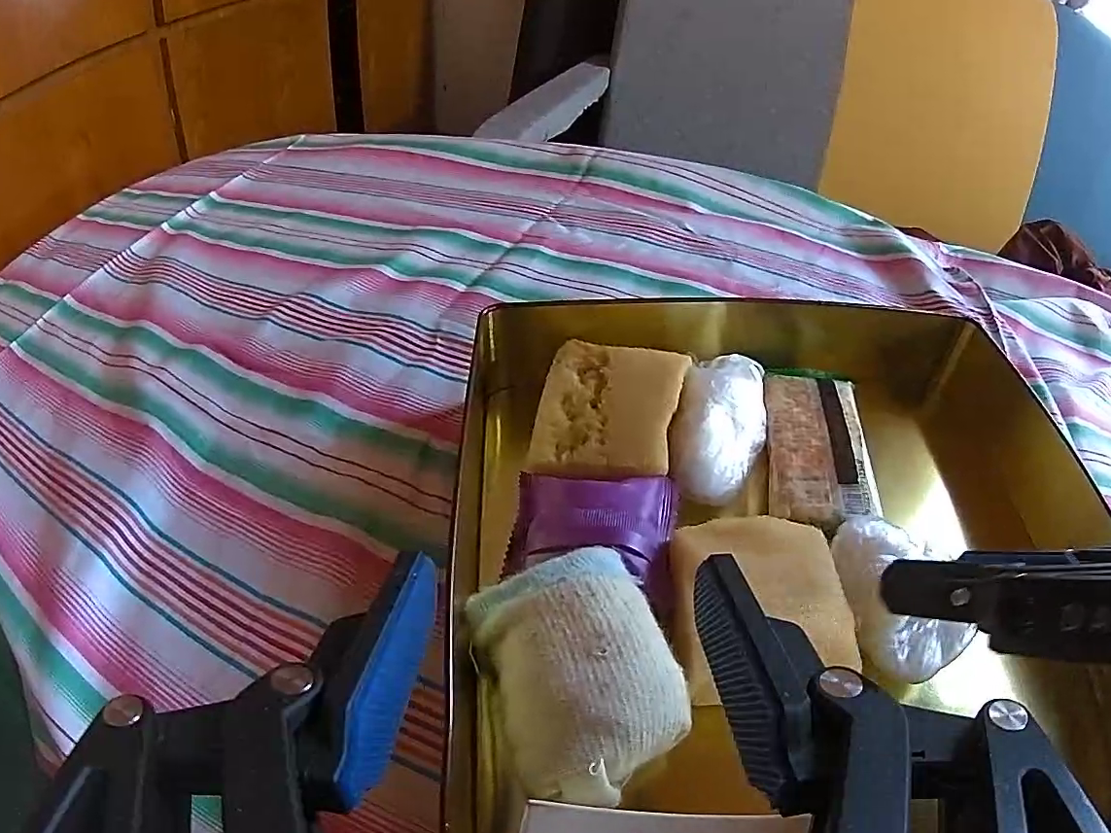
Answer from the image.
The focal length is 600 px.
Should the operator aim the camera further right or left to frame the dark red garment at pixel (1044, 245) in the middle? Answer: right
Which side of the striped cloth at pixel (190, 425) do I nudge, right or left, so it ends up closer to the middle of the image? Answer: left
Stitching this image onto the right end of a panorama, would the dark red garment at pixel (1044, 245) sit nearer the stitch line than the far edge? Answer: no
